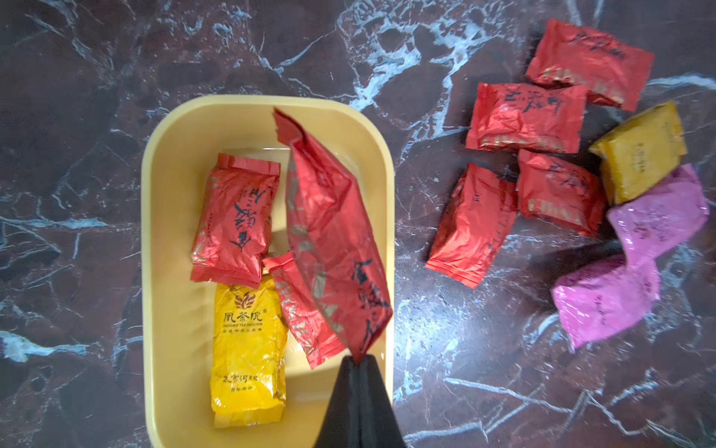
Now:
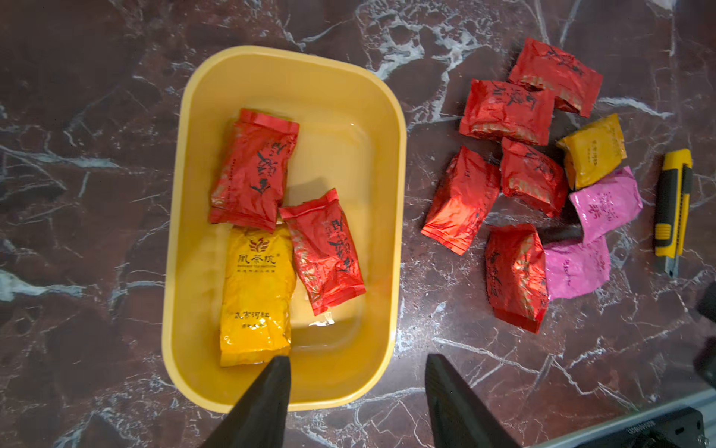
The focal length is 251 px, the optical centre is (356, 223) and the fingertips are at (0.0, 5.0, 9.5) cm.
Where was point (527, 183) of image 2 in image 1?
[551, 204]
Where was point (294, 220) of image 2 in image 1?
[280, 269]
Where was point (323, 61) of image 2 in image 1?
[291, 100]
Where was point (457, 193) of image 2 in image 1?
[465, 222]
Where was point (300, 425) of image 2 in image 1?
out of view
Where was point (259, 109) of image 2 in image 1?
[238, 150]
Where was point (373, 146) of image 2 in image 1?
[362, 178]
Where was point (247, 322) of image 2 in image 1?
[236, 385]
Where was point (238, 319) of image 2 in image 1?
[227, 383]
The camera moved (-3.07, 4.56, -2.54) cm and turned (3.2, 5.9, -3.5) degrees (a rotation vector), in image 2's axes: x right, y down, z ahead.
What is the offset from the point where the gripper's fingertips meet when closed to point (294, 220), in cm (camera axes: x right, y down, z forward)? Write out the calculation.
Same point in image 1: (280, 269)
Lens distortion: small
With the camera's turn undone = (280, 269) rotated by (-3.2, -5.9, 3.5) degrees = (246, 280)
Parallax in y = 280 - 220 = 60 px
Pixels from centre = 280 - 223 = 57 px
Depth = (focal length * move down - pixels from centre * move ahead) / parallax = (251 * 4.56 - 57 * (-2.54)) / 60 = (1144.56 - (-144.78)) / 60 = 1289.34 / 60 = 21.5 cm
Right of the camera = (x - centre x) * depth / focal length = (294 - 356) * 21.5 / 251 = -5.3 cm
Down from the camera = (y - centre y) * depth / focal length = (220 - 223) * 21.5 / 251 = -0.3 cm
Offset = (right, down, depth) - fingertips = (-5.3, -0.3, 21.5) - (0.0, 5.0, 9.5) = (-5.3, -5.3, 12.0) cm
Between the fingers? no
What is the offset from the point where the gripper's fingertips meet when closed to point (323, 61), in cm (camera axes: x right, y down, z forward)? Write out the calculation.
Same point in image 1: (291, 100)
Lens distortion: small
With the camera's turn undone = (291, 100) rotated by (-3.2, -5.9, 3.5) degrees = (272, 109)
Parallax in x = 272 - 323 = -51 px
Pixels from centre = 272 - 356 = -84 px
Depth = (focal length * move right - pixels from centre * move ahead) / parallax = (251 * (-3.07) - (-84) * (-2.54)) / (-51) = (-770.57 - 213.36) / (-51) = -983.93 / (-51) = 19.3 cm
Right of the camera ~ -2.5 cm
Down from the camera ~ -11.7 cm
Offset = (right, down, depth) - fingertips = (-2.5, -11.7, 19.3) - (0.0, 5.0, 9.5) = (-2.5, -16.7, 9.8) cm
Between the fingers? no
